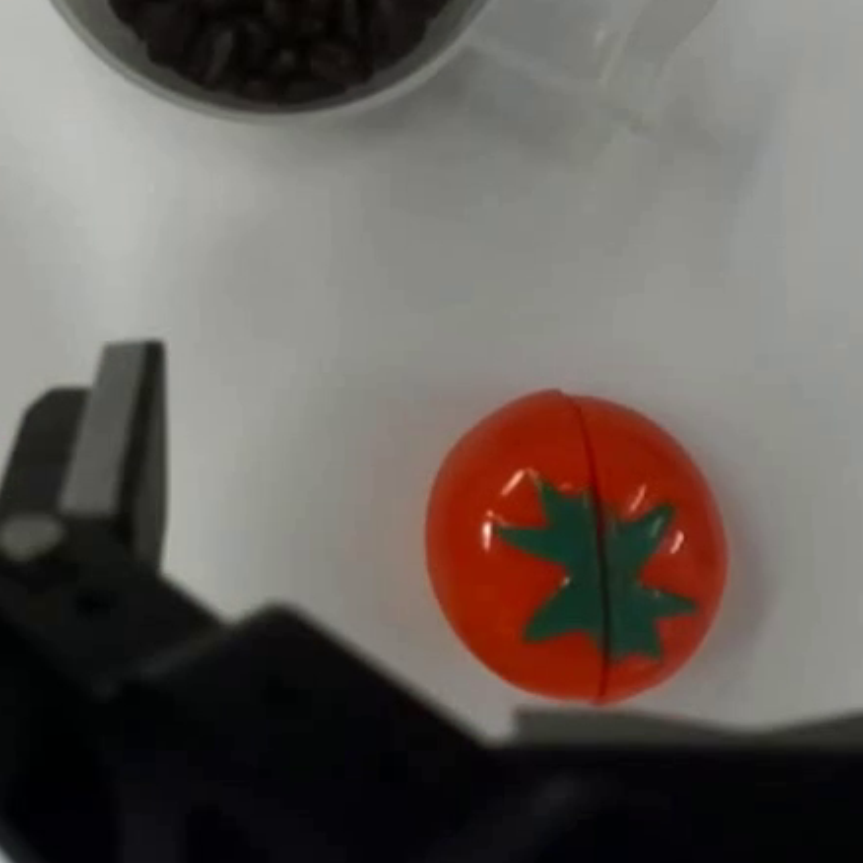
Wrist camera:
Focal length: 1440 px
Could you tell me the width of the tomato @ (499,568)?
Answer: roughly 0.059 meters
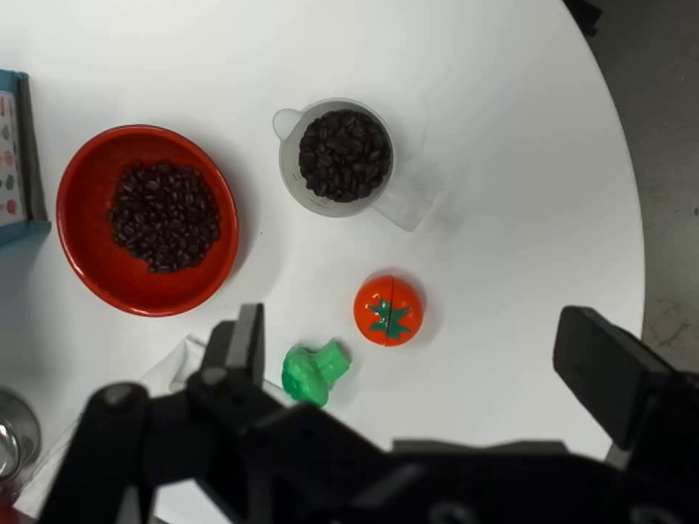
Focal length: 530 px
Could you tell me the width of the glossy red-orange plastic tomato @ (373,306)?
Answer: roughly 0.058 meters
